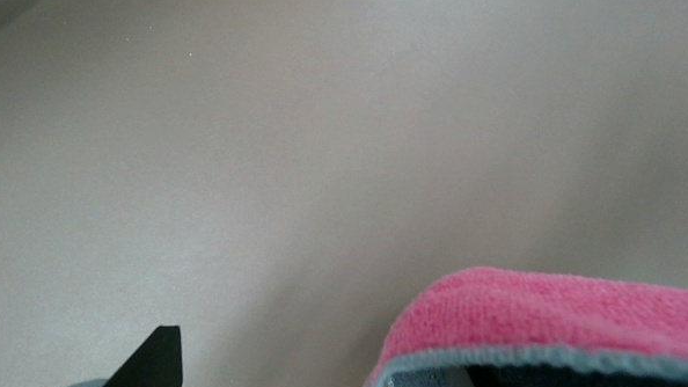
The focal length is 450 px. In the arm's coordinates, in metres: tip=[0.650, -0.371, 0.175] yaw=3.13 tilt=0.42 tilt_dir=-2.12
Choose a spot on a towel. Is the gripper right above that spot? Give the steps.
Towel: at (624, 343)
Going straight down, the gripper lands at: (278, 315)
Error right in the image ≈ 0.068 m
Error up in the image ≈ 0.002 m
Image right, in the arm's axes = (cos(yaw), sin(yaw)) = (cos(3.13), sin(3.13)) = (-1.000, 0.012)
Image up, in the arm's axes = (-sin(yaw), cos(yaw)) = (-0.012, -1.000)
Move = error right × image right + error up × image up = 0.068 × (-1.000, 0.012) + 0.002 × (-0.012, -1.000) = (-0.068, -0.001) m
Goal = tip + move = (0.650, -0.371) + (-0.068, -0.001) = (0.582, -0.372) m
Length of the move = √((-0.068)² + (-0.001)²) = 0.068 m
Lined up (within 0.02 m)? 0.068 ≥ 0.02, so no
